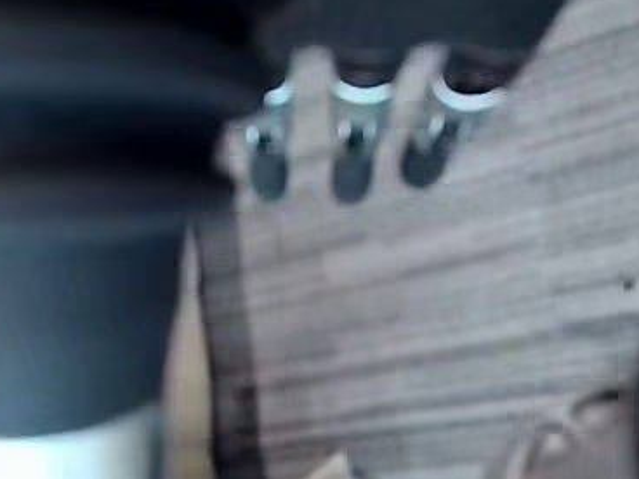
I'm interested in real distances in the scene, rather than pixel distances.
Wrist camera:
Q1. dist the spot at <485, 273> to the spot at <537, 127>?
A1. About 0.151 metres.

Q2. The spot at <507, 77> to the spot at <523, 327>, how far?
A2. About 0.428 metres.

Q3. Tell me how far into the scene the spot at <523, 327> sits, measured from the camera.
A3. About 0.501 metres.

Q4. distance between the spot at <341, 82> and the spot at <362, 117>?
A4. About 0.013 metres.

